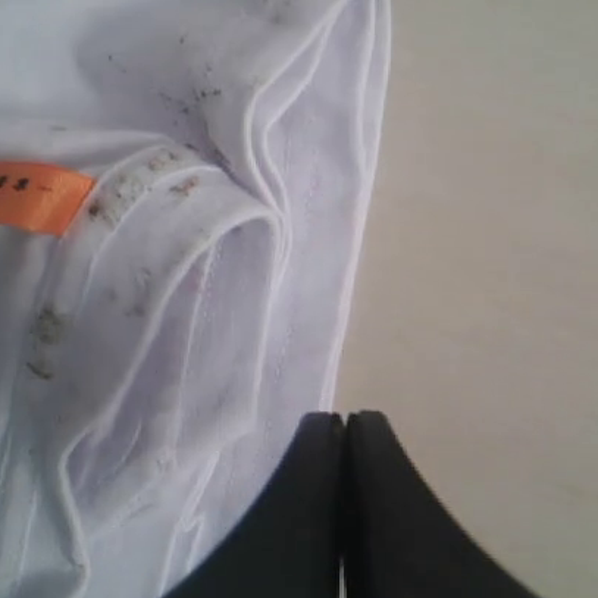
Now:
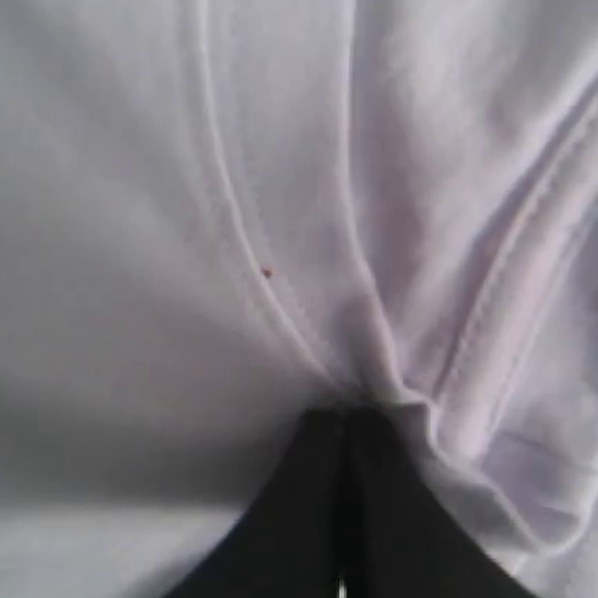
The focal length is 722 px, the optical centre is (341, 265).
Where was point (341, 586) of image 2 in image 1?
on the gripper
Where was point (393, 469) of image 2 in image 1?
on the gripper
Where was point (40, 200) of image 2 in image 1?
out of view
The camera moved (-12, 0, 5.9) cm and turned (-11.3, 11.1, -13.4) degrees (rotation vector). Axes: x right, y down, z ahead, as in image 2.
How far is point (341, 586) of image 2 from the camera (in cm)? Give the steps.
Same point in image 1: it moves with the camera, so can't triangulate
Depth ≈ 11.0 cm
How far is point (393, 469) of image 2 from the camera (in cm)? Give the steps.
Same point in image 1: it moves with the camera, so can't triangulate
Depth ≈ 9.5 cm
